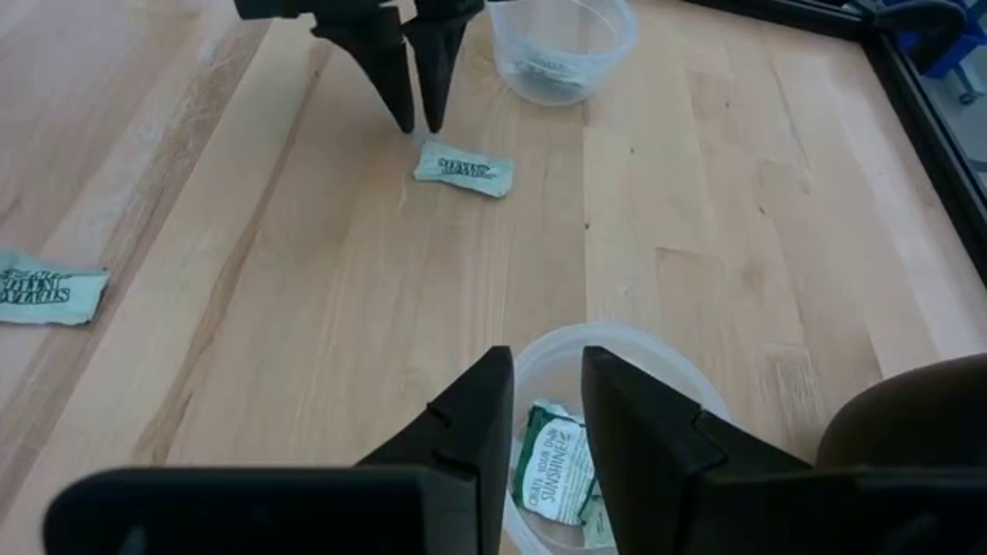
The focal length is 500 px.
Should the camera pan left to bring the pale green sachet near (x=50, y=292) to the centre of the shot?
Yes
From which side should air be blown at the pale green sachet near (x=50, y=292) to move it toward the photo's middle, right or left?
Left
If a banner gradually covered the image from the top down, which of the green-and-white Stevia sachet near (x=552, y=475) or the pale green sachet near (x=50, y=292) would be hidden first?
The pale green sachet
